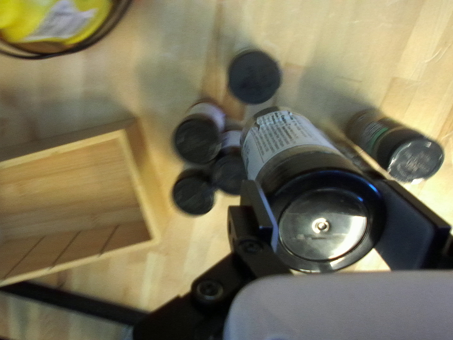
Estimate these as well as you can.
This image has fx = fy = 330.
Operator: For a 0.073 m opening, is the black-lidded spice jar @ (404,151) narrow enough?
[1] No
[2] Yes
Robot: 2
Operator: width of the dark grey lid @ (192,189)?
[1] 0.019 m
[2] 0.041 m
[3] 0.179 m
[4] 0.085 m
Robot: 2
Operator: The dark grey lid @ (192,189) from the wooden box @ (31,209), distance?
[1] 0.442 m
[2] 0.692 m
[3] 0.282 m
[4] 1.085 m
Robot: 3
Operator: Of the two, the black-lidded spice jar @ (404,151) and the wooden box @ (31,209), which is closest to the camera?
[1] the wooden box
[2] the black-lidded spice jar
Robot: 2
